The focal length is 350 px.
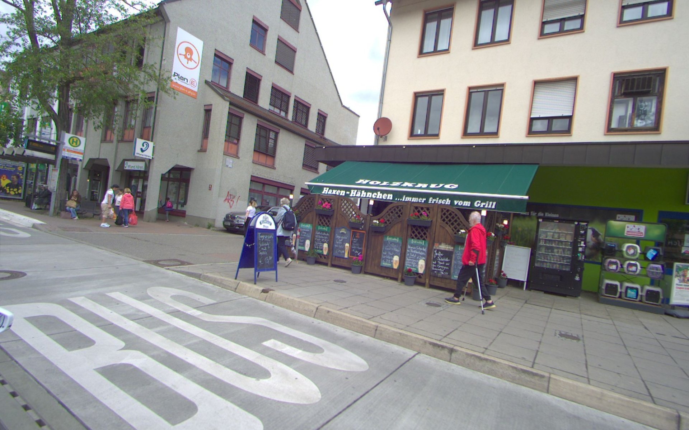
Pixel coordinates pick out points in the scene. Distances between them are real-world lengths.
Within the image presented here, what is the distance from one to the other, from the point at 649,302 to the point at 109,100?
70.4 feet

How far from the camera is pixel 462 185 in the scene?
28.0ft

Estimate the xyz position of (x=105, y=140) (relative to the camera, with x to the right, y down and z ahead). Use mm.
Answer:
(-14236, -4802, 20983)

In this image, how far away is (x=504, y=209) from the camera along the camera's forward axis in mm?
7537

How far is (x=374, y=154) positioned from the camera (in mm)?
11488

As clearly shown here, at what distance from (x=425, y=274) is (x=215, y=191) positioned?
13.9 meters

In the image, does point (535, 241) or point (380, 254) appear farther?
point (535, 241)

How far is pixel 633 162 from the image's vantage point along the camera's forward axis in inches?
315

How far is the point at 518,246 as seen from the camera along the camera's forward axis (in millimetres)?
10292

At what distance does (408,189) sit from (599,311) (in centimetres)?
487

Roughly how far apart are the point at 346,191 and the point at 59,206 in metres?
14.1

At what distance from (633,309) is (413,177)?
5.99 meters

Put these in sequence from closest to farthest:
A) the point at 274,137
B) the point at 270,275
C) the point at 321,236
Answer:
the point at 270,275
the point at 321,236
the point at 274,137

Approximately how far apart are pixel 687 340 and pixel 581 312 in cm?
168

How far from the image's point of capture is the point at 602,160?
27.3 ft

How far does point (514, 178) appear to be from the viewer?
27.6 ft

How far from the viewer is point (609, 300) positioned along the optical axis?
336 inches

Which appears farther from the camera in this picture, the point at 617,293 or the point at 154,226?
the point at 154,226

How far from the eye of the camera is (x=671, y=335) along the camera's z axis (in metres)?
6.16

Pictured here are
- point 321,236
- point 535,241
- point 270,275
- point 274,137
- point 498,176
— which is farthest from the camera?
point 274,137

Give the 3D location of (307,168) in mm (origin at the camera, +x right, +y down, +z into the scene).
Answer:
(-2799, -3922, 25672)

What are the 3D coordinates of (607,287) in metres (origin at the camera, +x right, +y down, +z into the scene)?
(6.76, 1.56, 9.15)

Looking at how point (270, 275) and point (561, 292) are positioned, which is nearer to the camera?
point (270, 275)
